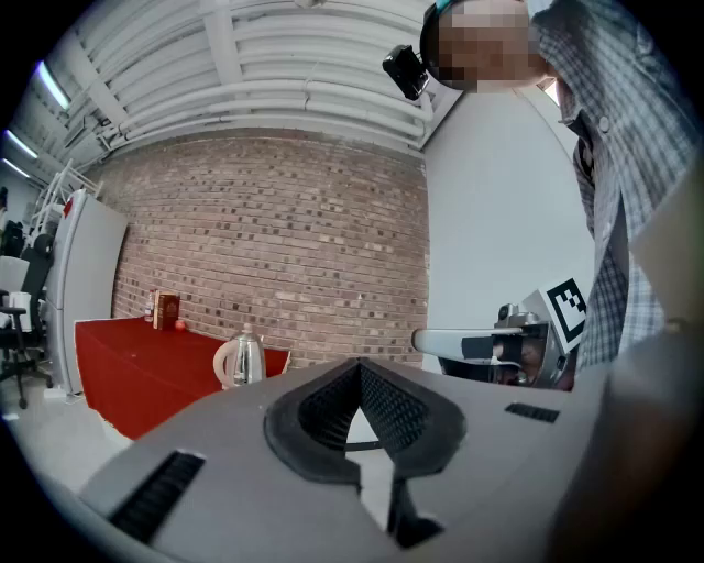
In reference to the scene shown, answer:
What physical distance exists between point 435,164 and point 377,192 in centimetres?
63.3

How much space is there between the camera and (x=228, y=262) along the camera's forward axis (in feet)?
3.04

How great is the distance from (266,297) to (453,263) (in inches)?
47.97

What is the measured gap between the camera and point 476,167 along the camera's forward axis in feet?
2.62

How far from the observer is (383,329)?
1.09m

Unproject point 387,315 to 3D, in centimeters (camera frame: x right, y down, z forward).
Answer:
(22.8, 24.2, 110.5)

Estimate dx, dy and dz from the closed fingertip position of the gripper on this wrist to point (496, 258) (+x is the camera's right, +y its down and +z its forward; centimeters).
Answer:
(72.5, -16.1, 58.9)

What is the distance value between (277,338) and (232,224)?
0.82 meters

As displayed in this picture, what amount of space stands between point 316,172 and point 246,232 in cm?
67.5

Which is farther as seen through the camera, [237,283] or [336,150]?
[336,150]

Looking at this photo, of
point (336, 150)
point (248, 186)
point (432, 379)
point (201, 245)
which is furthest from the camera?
point (336, 150)

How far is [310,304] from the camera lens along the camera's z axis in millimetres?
1010

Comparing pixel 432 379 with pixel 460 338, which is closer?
pixel 432 379

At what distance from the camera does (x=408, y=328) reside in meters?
1.13

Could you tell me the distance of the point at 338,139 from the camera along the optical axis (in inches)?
47.00

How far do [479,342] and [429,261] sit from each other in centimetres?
121.3

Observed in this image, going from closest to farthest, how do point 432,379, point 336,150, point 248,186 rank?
point 432,379, point 248,186, point 336,150

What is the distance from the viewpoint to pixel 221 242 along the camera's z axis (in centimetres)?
92.7

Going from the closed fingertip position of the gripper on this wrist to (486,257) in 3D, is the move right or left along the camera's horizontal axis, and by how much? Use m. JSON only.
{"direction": "right", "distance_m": 0.711}

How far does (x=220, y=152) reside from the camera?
96.8cm

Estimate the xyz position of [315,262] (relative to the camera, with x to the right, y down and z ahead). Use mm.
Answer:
(-251, -113, 1045)

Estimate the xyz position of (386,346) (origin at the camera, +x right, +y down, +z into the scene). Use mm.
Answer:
(221, 461, 1078)

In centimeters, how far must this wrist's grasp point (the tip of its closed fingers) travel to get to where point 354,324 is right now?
97.2

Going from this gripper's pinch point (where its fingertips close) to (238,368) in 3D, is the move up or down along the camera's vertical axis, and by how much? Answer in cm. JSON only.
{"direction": "down", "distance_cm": 22.9}

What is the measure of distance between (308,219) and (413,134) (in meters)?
1.15

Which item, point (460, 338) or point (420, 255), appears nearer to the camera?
point (460, 338)

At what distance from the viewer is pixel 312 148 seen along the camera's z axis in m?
1.13
